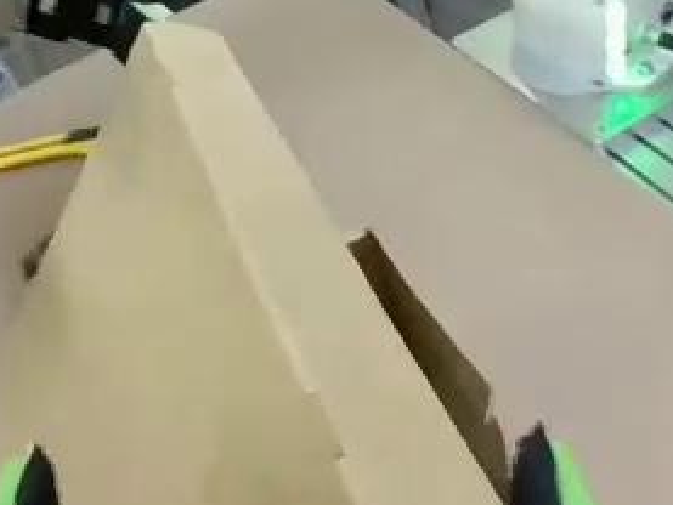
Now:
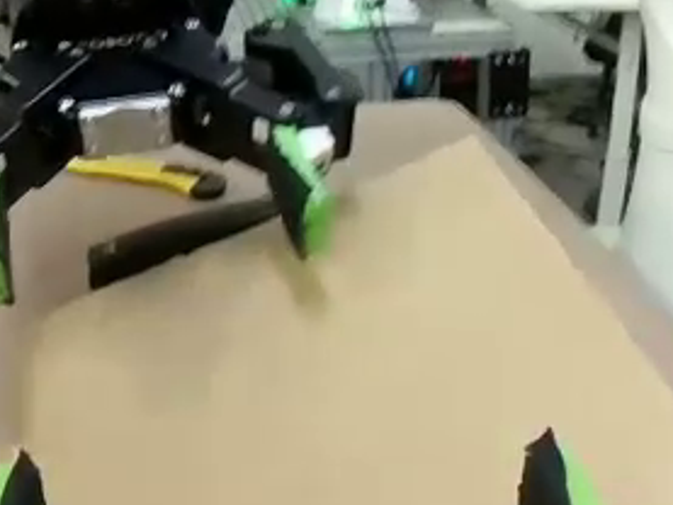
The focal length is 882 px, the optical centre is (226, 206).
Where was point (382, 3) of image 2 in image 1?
out of view
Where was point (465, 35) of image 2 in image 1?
out of view
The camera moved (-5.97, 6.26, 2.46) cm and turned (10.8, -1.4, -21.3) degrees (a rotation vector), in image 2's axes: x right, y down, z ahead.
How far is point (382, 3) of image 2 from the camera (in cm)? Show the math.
Same point in image 1: out of view, so can't triangulate
Depth by eye ≈ 171.2 cm
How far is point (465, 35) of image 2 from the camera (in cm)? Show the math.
Same point in image 1: out of view, so can't triangulate
Depth by eye ≈ 168.9 cm
